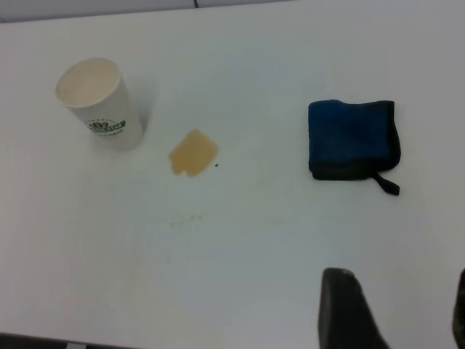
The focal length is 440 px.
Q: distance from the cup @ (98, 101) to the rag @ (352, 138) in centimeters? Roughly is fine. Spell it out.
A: Thirty-two centimetres
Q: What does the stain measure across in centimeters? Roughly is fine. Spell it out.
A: Seven centimetres
